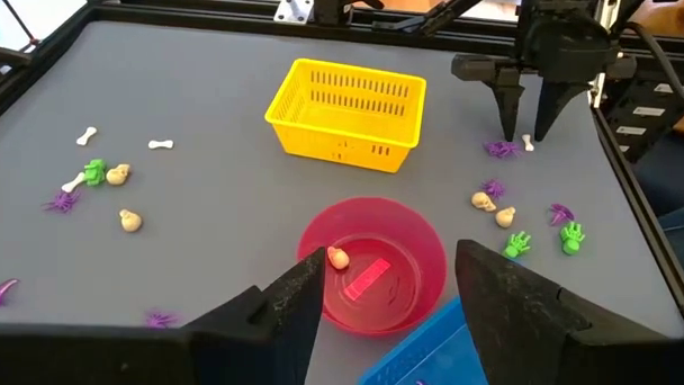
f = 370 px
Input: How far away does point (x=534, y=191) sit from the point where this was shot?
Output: 0.389 meters, roughly.
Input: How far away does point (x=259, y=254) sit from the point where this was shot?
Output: 0.334 meters, roughly.
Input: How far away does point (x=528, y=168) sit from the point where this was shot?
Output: 0.409 meters, roughly.
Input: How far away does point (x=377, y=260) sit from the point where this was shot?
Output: 0.331 meters, roughly.
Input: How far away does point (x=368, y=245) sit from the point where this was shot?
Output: 0.340 meters, roughly.
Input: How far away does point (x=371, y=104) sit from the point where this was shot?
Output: 0.444 meters, roughly.
